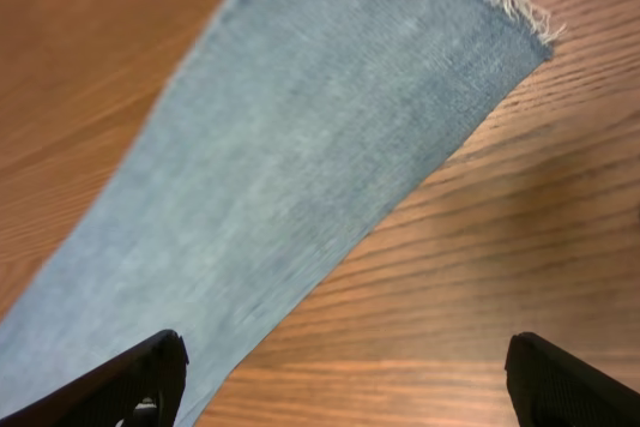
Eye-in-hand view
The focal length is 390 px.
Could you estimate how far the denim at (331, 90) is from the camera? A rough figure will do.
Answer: Approx. 23 centimeters.
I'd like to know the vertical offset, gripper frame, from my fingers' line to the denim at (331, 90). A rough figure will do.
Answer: Up by 4 centimeters.
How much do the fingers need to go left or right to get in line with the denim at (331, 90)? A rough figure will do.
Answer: Left by 1 centimeter.
